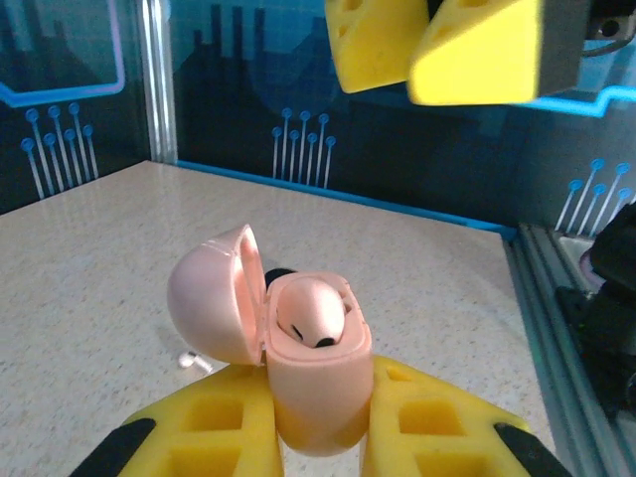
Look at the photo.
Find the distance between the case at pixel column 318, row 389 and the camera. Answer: 6.5 cm
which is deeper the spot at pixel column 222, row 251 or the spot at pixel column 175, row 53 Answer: the spot at pixel column 175, row 53
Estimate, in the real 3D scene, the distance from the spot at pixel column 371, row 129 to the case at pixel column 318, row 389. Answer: 68.3 cm
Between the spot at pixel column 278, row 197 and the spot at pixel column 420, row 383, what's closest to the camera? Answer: the spot at pixel column 420, row 383
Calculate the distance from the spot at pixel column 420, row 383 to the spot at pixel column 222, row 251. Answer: 4.5 cm
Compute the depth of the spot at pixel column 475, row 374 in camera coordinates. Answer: 36.2 cm
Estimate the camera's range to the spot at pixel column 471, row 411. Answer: 6.4 cm
